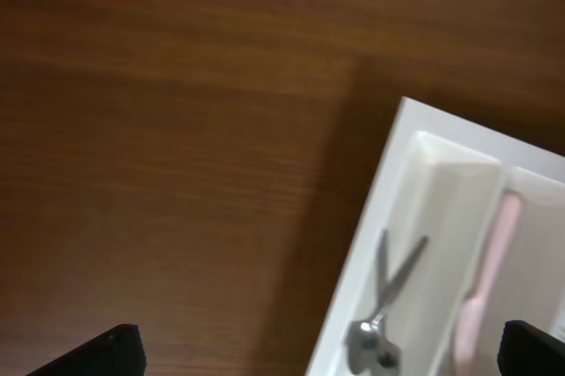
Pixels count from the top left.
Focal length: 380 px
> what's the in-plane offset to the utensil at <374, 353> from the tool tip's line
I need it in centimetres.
Right by 4.4 cm; down by 19.2 cm.
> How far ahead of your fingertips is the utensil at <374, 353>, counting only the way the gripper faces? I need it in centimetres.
17.6 cm.
